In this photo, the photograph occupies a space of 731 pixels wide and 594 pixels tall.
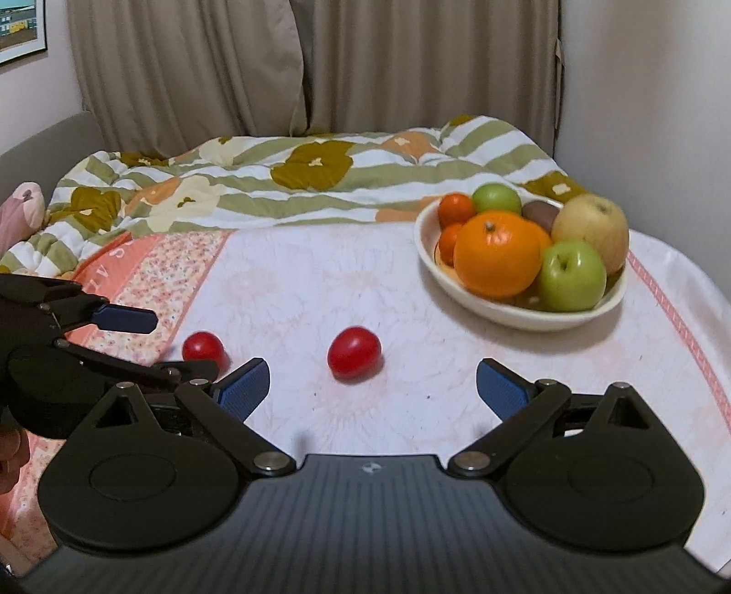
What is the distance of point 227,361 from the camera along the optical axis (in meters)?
0.229

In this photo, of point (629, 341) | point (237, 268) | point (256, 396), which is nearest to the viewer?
point (256, 396)

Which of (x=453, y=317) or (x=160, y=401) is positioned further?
(x=453, y=317)

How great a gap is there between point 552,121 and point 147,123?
70.59 inches

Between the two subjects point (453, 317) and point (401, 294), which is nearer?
point (453, 317)

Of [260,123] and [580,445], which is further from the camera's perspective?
[260,123]

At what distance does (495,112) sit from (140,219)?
1373 millimetres

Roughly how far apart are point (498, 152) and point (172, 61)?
132.4cm

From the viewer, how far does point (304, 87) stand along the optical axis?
1.101 metres

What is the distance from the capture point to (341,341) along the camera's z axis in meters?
0.215

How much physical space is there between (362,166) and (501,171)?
0.424 meters

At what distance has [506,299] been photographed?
22.2 cm

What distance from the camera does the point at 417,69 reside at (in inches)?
44.61

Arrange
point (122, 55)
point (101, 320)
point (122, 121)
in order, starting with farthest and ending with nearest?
point (122, 121), point (122, 55), point (101, 320)

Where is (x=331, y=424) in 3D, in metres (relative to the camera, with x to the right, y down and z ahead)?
(-0.023, 0.085, 0.192)

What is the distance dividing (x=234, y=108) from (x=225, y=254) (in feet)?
3.880

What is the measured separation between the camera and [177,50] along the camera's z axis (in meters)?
0.977

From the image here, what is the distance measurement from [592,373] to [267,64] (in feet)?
4.152

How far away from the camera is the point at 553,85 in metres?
1.062

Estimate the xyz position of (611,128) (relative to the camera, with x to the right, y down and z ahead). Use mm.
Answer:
(802, -515, 837)

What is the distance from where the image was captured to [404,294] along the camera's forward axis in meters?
0.279

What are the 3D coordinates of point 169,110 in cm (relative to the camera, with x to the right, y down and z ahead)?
(-91.5, -78.7, 120.4)

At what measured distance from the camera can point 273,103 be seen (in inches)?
43.12
